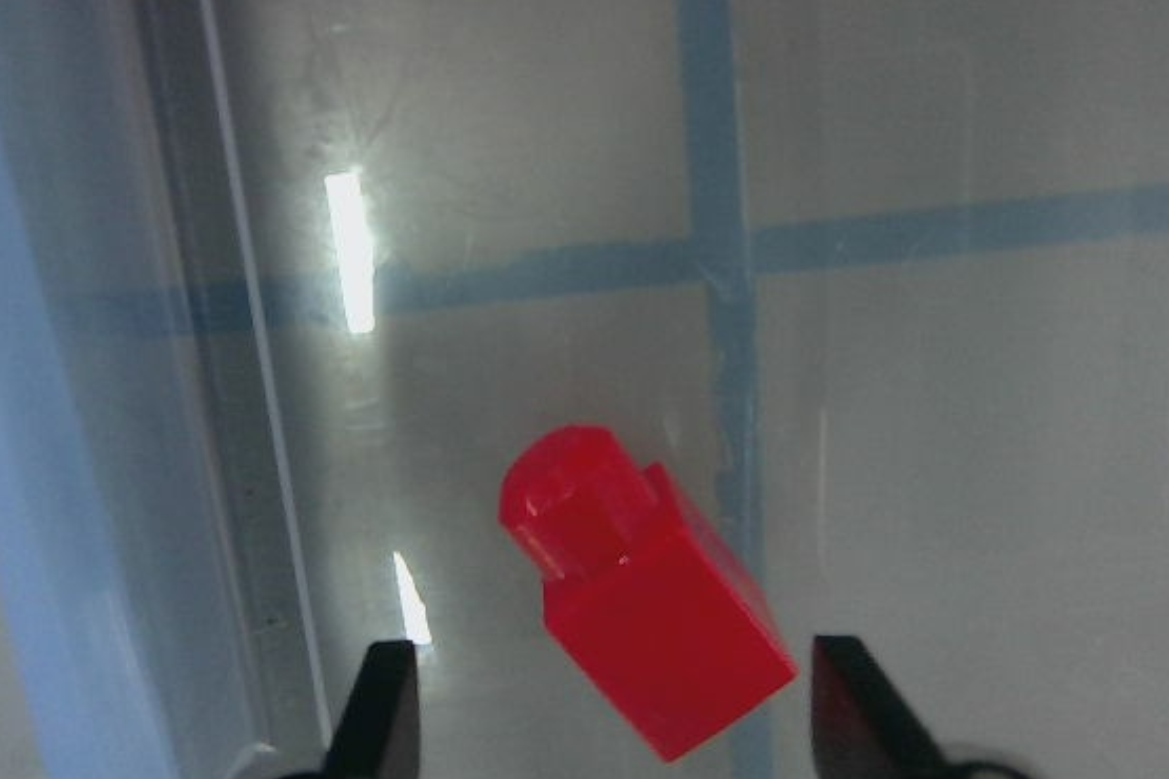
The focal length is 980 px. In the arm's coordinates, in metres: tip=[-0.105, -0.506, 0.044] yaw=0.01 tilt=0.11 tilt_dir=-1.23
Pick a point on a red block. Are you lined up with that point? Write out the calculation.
Red block: at (649, 596)
Where the gripper would land: (603, 639)
Gap right in the picture ≈ 0.008 m
Gap up in the picture ≈ 0.007 m
Picture right, in the arm's axes = (cos(yaw), sin(yaw)) = (cos(0.01), sin(0.01)) = (1.000, 0.010)
Picture up, in the arm's axes = (-sin(yaw), cos(yaw)) = (-0.010, 1.000)
Move = gap right · picture right + gap up · picture up = 0.008 · (1.000, 0.010) + 0.007 · (-0.010, 1.000) = (0.008, 0.007) m
Goal = tip + move = (-0.105, -0.506) + (0.008, 0.007) = (-0.097, -0.499) m
Length of the move = √(0.008² + 0.007²) = 0.011 m
Lined up (within 0.02 m)? 0.011 < 0.02, so yes
